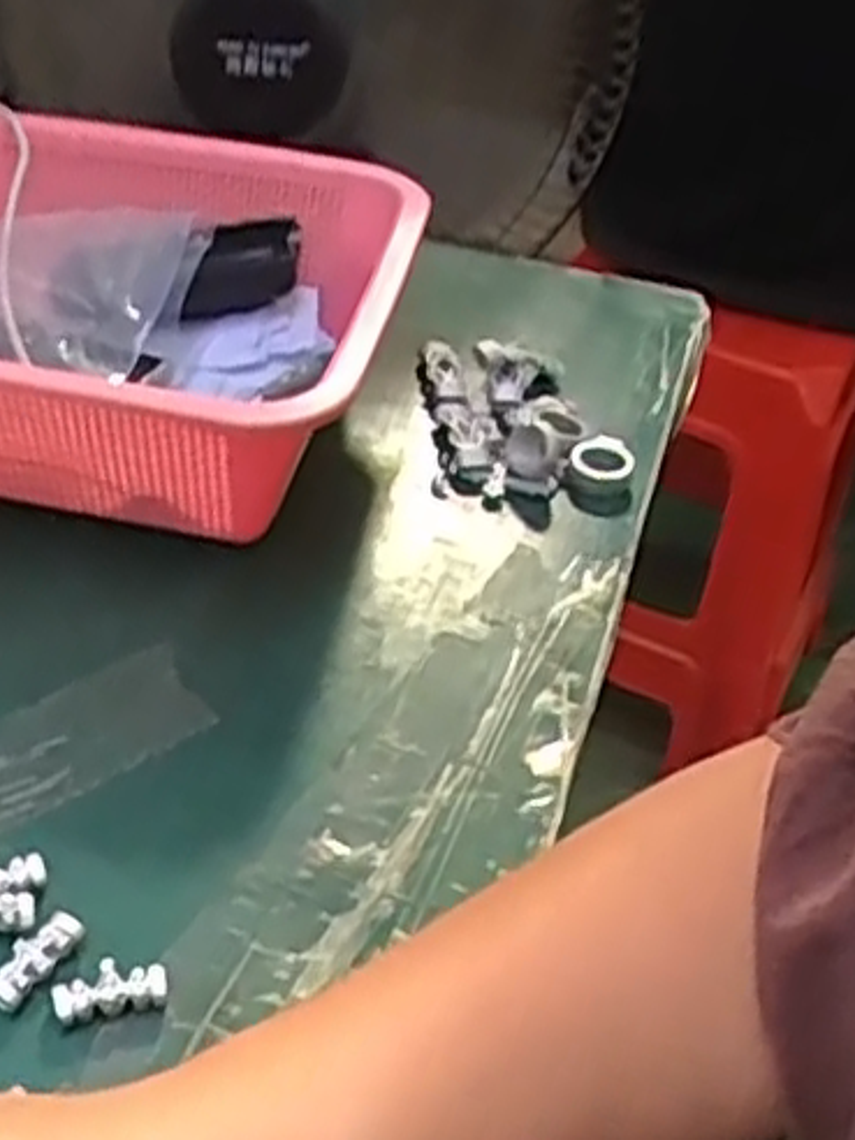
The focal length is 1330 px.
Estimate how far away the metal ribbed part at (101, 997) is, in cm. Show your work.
Endpoints: (50, 1000), (168, 977)
Physical span: about 3.2 cm
Apparent span = sqrt((168 - 50)^2 + (1000 - 977)^2) = 120 px
Distance from the camera = focal length * physical span / apparent span = 1330 * 3.2 / 120 = 35.5 cm
